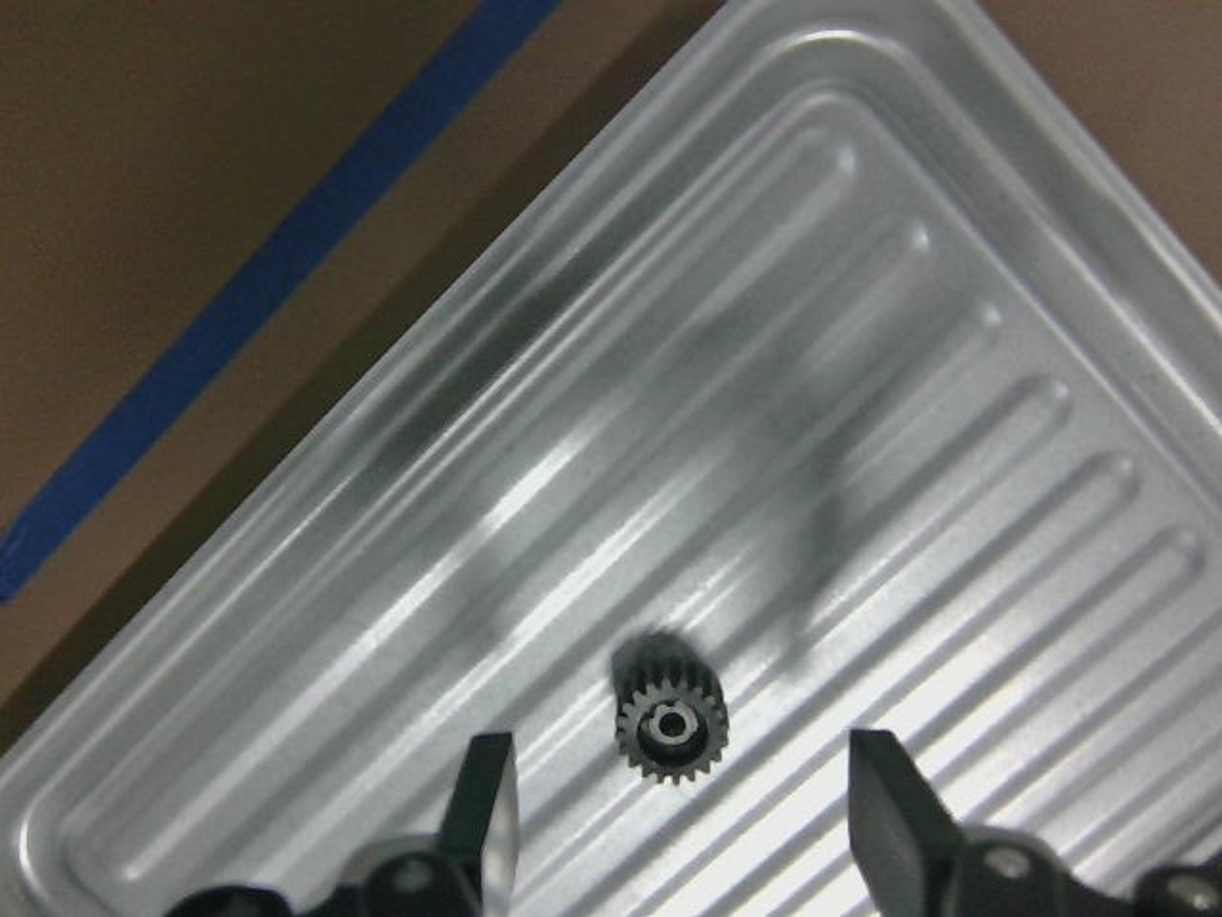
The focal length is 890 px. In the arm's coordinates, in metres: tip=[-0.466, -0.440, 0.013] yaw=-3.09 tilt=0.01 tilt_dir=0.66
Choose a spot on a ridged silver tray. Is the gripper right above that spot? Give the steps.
Ridged silver tray: at (917, 289)
Going straight down, the gripper lands at: (676, 751)
Gap right in the picture ≈ 0.046 m
Gap up in the picture ≈ 0.086 m
Picture right, in the arm's axes = (cos(yaw), sin(yaw)) = (cos(-3.09), sin(-3.09)) = (-0.999, -0.052)
Picture up, in the arm's axes = (-sin(yaw), cos(yaw)) = (0.052, -0.999)
Move = gap right * picture right + gap up * picture up = 0.046 * (-0.999, -0.052) + 0.086 * (0.052, -0.999) = (-0.041, -0.088) m
New position = tip + move = (-0.466, -0.440) + (-0.041, -0.088) = (-0.507, -0.528) m
Length of the move = sqrt((-0.041)^2 + (-0.088)^2) = 0.097 m
Lined up (within 0.02 m)? 0.097 >= 0.02, so no
